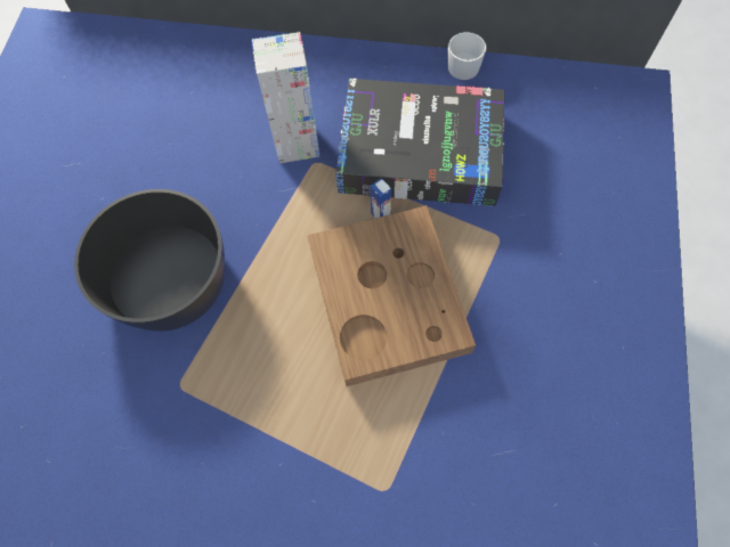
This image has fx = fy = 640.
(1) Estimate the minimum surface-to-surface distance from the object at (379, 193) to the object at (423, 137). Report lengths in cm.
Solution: 1.3
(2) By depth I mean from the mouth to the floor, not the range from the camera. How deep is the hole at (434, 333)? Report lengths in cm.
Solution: 0.9
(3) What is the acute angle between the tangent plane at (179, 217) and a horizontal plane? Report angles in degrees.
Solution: 78
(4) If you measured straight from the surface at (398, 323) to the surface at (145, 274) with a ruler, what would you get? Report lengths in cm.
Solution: 32.4
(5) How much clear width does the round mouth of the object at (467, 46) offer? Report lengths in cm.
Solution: 4.8
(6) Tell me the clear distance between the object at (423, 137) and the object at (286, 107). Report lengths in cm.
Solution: 3.1
